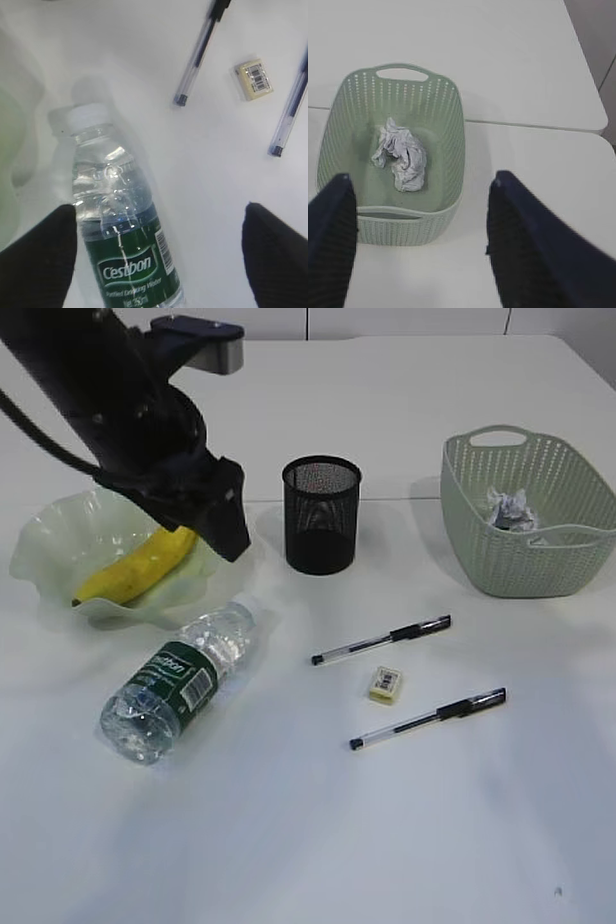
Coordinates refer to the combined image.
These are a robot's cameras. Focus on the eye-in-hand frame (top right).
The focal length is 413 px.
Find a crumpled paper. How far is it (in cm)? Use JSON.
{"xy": [399, 155], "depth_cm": 49.3}
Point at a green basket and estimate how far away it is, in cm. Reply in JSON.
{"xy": [444, 123], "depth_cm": 55.9}
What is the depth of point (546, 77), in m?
0.69
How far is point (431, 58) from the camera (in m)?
0.71
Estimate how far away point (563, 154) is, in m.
0.57
